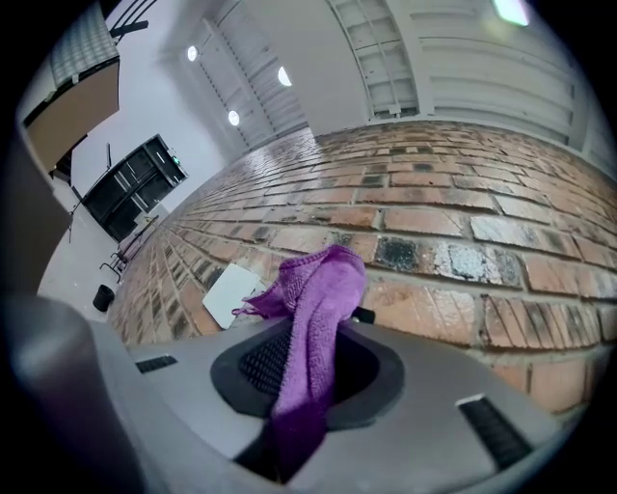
cloth visible? Answer yes or no.
yes

Which one is less deep in the scene, the point at (304, 122) or the panel at (229, 292)?
It looks like the panel at (229, 292) is nearer.

